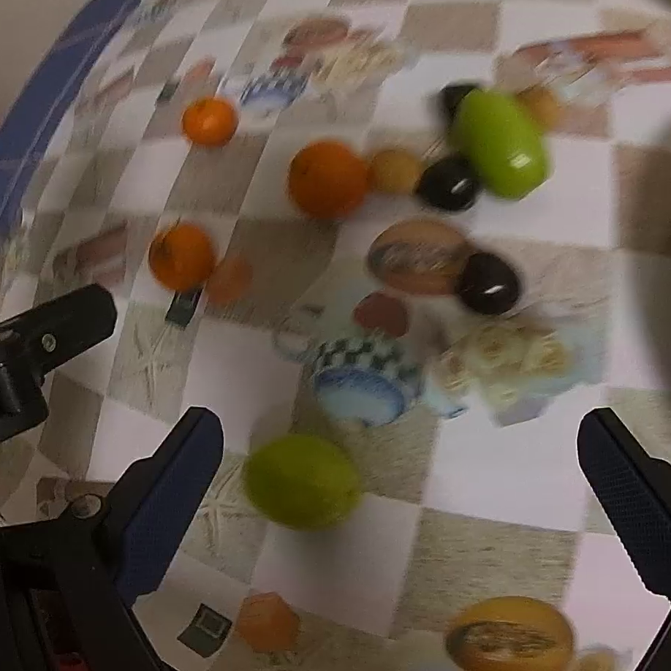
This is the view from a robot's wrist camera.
<question>For a 2.1 inches opening, is the orange at [327, 175] narrow enough?
(a) Yes (b) No</question>
<answer>(a)</answer>
<question>Straight-line distance, the green mango at [494, 132] to the orange at [327, 175]?
(a) 1.2 inches (b) 4.9 inches (c) 1.9 inches (d) 3.0 inches</question>
<answer>(d)</answer>
